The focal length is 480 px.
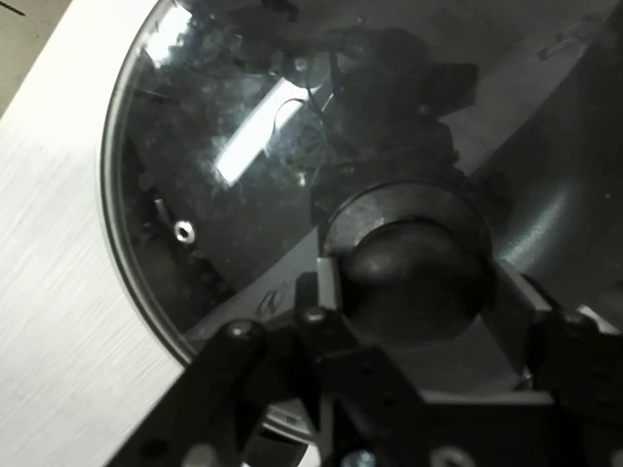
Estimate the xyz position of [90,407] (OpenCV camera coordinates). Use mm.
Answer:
(-198, 156, 433)

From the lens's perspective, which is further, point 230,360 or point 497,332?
point 497,332

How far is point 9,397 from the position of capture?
1.443 feet

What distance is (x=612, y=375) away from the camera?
9.5cm

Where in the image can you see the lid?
[561, 161]

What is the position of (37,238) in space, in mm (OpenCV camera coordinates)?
(-202, 4, 357)

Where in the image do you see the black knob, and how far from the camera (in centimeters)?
(405, 252), 15.2 centimeters

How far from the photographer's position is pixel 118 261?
0.696ft

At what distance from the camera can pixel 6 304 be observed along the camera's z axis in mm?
390

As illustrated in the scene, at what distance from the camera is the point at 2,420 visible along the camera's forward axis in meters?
0.455

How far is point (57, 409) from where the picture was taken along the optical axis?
0.439m

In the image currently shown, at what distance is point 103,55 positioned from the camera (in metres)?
0.291

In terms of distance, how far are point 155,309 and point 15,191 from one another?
197 mm

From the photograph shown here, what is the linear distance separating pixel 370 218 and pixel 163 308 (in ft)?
0.360

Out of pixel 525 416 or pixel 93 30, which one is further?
pixel 93 30

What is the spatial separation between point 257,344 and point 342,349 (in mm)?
20

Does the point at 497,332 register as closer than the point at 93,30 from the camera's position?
Yes

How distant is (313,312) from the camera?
0.125 metres

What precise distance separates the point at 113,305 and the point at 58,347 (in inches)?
2.94
